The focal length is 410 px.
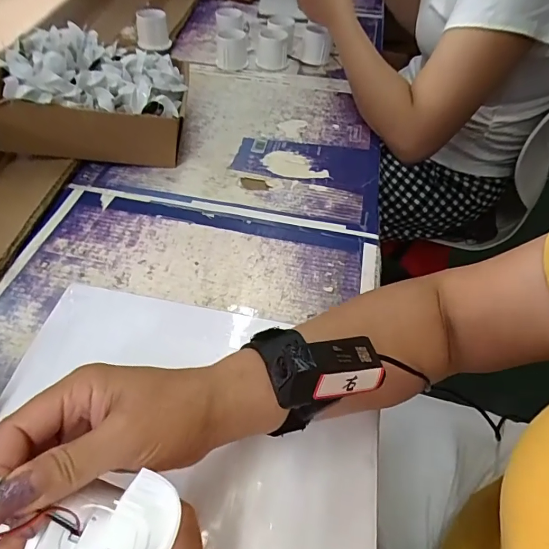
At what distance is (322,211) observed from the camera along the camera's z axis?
0.479 meters

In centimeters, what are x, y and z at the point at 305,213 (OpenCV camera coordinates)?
(3.6, -7.0, 47.5)

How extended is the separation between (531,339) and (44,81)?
1.732 ft

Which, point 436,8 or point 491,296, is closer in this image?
point 491,296

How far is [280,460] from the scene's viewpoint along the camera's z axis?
299mm

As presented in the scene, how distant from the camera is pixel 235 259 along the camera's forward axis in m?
0.422

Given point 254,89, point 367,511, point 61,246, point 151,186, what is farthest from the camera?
point 254,89

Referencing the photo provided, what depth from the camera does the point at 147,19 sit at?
678mm

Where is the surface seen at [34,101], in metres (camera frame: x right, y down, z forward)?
(-0.254, -0.183, 0.423)

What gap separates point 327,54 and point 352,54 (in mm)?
223

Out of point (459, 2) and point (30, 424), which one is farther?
point (459, 2)

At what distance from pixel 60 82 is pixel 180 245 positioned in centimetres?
22.7

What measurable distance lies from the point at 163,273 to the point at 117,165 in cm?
19.2

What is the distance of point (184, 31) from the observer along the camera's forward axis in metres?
0.797

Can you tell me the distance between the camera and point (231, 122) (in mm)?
602

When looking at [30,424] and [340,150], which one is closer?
[30,424]

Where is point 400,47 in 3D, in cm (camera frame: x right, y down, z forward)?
(56.2, -101.5, 183.8)

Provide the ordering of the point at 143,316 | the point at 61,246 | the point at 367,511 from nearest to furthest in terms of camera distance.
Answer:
1. the point at 367,511
2. the point at 143,316
3. the point at 61,246

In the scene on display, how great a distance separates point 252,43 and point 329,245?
1.713 ft

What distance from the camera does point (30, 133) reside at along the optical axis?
17.55 inches

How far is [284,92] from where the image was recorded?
669 millimetres

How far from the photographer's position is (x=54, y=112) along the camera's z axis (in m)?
0.429

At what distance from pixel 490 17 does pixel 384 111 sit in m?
0.153
